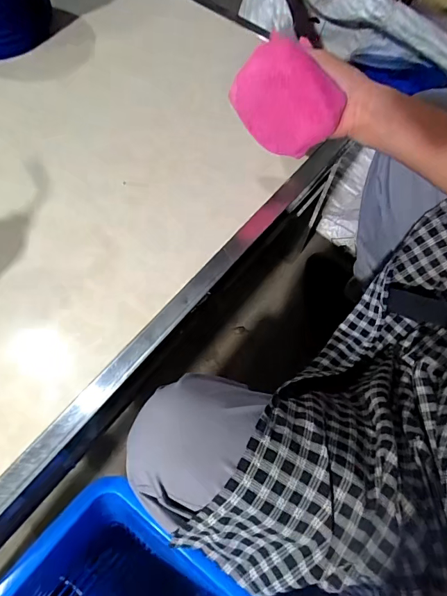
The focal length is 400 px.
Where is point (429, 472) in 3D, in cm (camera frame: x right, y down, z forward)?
(20.8, 17.5, 39.9)

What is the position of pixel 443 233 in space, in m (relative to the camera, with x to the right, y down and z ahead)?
(0.280, -0.082, 0.503)

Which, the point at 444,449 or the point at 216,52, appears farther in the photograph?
the point at 216,52

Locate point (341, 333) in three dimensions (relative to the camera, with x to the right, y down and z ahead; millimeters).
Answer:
(163, 49, 543)

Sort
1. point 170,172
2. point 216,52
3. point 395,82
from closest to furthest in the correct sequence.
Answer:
point 170,172 < point 216,52 < point 395,82

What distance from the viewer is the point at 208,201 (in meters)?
0.51

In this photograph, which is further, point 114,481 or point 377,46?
point 377,46

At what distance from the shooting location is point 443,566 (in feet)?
1.19

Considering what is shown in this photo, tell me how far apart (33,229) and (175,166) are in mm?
199

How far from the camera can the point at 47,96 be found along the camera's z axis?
0.58m

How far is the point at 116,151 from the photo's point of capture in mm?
541

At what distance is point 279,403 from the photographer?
38.6 cm

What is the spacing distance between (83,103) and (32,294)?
0.30m

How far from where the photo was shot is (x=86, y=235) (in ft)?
1.56

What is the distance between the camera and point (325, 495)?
0.34 m

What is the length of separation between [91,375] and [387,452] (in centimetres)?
30.1

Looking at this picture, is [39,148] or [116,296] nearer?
[116,296]

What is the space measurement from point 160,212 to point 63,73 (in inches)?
11.22

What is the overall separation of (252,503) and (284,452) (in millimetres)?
49

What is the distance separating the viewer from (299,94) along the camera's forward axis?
40.4 cm

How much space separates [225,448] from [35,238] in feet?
1.07

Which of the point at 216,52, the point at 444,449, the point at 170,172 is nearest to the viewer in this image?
the point at 444,449

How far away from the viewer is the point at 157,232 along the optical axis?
1.595 ft
